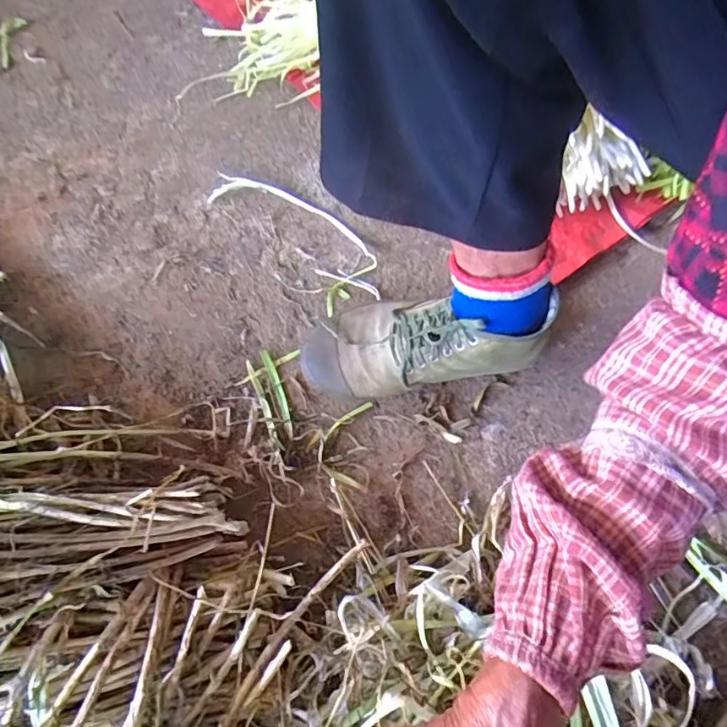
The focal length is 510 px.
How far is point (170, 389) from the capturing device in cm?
51.8

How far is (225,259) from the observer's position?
0.573m

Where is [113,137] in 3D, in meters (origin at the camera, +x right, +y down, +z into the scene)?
(-0.313, -0.283, 0.642)

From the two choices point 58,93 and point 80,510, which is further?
point 58,93

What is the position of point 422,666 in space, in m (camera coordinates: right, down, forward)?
(0.044, 0.226, 0.381)

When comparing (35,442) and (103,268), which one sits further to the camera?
(103,268)

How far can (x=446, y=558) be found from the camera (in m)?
0.444

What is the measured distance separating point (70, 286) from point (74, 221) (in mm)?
85

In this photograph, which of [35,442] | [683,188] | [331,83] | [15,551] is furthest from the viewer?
[683,188]

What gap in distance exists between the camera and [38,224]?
1.955 ft

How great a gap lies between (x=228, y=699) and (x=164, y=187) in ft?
1.749

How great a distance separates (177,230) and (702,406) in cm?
54.0

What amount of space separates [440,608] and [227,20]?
723mm

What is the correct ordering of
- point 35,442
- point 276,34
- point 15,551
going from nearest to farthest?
point 15,551, point 35,442, point 276,34

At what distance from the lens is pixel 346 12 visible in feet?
0.819

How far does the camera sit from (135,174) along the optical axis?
618 mm

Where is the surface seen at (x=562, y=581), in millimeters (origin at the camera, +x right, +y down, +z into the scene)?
(97, 106, 249)

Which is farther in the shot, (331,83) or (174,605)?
(174,605)

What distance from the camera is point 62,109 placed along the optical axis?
65.9 centimetres

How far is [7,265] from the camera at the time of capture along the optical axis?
1.890ft

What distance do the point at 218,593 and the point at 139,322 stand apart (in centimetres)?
29.4

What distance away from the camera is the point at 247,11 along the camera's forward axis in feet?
2.128

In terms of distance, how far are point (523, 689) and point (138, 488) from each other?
352 millimetres
